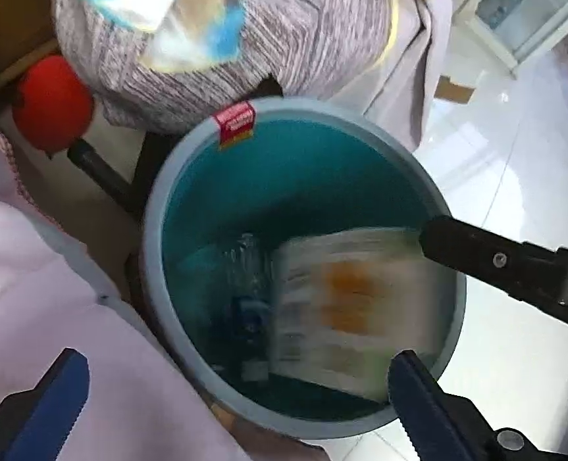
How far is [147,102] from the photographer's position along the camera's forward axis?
253 mm

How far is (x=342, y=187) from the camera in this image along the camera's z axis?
14.16 inches

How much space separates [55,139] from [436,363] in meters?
0.643

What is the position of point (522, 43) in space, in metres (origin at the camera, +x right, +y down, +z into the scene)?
(0.979, -0.753, 1.301)

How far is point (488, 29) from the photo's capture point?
4.338ft

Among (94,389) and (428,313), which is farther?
(428,313)

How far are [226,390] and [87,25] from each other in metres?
0.255

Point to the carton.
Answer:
[346, 314]

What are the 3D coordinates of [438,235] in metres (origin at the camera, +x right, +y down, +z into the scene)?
(0.065, 0.001, 0.162)

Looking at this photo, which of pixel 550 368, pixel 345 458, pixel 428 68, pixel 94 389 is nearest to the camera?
pixel 94 389

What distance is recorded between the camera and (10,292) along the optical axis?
0.116 metres

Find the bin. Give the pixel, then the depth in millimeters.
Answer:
[457, 293], 279 millimeters

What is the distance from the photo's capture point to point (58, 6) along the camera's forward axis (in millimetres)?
250

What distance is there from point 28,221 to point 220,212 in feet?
0.773

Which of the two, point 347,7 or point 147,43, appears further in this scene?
point 347,7

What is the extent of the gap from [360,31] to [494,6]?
4.801 feet

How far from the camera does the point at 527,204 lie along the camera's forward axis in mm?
1070

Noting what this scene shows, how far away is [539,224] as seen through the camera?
106.5 centimetres

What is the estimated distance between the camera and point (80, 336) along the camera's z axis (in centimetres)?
13.3
